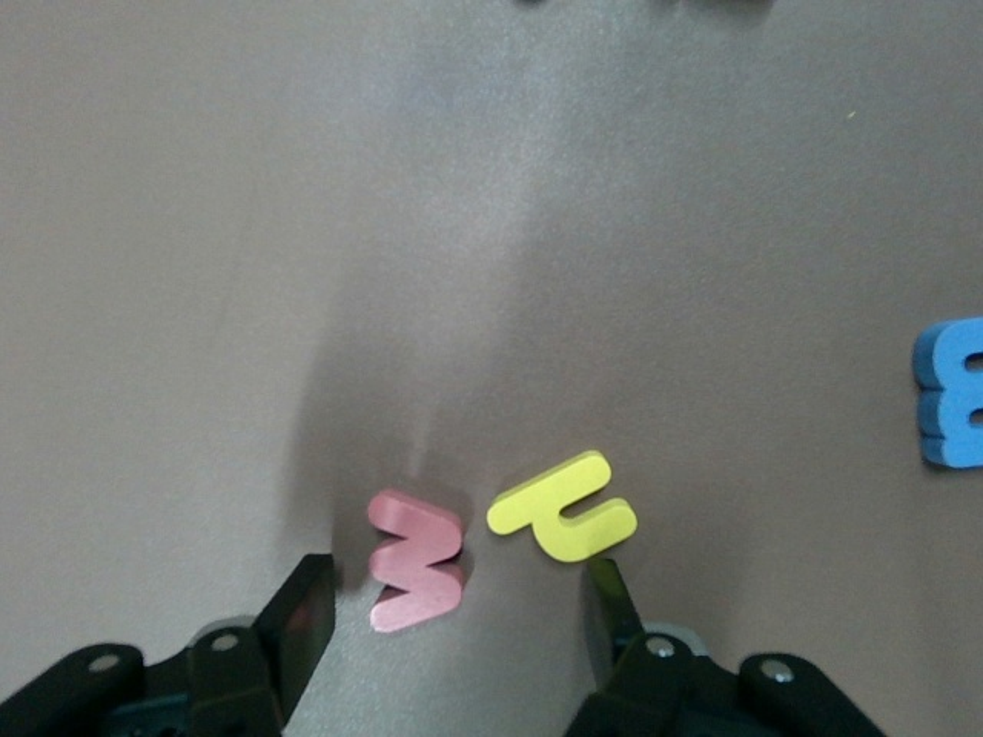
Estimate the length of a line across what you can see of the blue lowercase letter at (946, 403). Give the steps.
Physical size ~ 3.6 cm
Edges: (946, 321), (946, 467)
Size in pixels = 467 - 321 = 146 px
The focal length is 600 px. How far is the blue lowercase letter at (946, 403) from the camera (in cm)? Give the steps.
Depth = focal length * physical size / size in pixels = 600 * 3.6 / 146 = 14.8 cm
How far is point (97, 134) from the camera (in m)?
0.157
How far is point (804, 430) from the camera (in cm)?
15.4
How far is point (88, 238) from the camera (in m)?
0.159
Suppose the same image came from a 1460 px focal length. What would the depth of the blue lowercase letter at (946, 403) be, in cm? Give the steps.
Depth = focal length * physical size / size in pixels = 1460 * 3.6 / 146 = 36.0 cm
